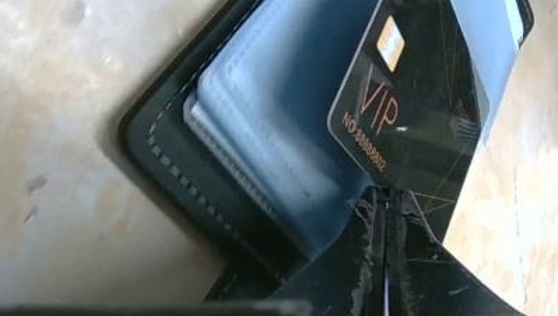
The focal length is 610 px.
Prompt: Which sits closer to the camera, the point at (315, 151) or the point at (513, 99), in this frame?
Response: The point at (315, 151)

Prompt: Ranking the point at (265, 246) and the point at (541, 256) by distance from the camera, which comes out farther?
Response: The point at (541, 256)

Prompt: How far is the point at (522, 308) away from the point at (290, 172)?
Response: 0.185 m

Prompt: Is the distance from the camera to the point at (290, 172) smaller than the distance from the camera to the point at (522, 308)? (Y/N)
Response: Y

Prompt: the depth at the point at (65, 246)?
Response: 0.109 m

Prompt: What's the distance between the point at (541, 256) and the point at (315, 151)?
Response: 0.190 m

